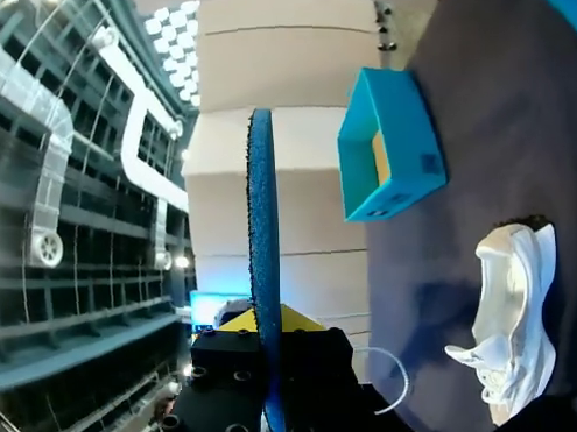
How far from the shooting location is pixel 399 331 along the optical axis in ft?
2.088

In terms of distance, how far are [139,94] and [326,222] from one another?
16.606 ft

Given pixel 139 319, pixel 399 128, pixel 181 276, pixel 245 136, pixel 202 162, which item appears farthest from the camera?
pixel 181 276

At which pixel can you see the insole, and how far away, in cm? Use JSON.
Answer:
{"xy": [262, 232], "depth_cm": 8.2}

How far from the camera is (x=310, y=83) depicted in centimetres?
204.8

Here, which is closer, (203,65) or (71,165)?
(203,65)

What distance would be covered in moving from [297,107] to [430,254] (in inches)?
78.49

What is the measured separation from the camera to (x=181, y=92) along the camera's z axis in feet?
16.807

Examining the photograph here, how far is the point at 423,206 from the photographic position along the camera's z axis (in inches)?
20.87

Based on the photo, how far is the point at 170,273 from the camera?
632.3cm

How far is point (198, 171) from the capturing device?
1.769 metres

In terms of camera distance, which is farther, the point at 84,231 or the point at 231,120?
the point at 84,231

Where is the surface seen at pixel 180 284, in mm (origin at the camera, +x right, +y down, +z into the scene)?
(-3068, 1976, 6331)

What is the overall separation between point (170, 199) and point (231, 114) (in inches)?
168.31

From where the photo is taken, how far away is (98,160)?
4.105 metres

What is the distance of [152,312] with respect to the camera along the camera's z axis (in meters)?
5.661

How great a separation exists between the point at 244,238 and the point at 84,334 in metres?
4.912

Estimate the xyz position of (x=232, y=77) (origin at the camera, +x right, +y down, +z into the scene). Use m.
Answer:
(-0.496, -1.278, 1.960)
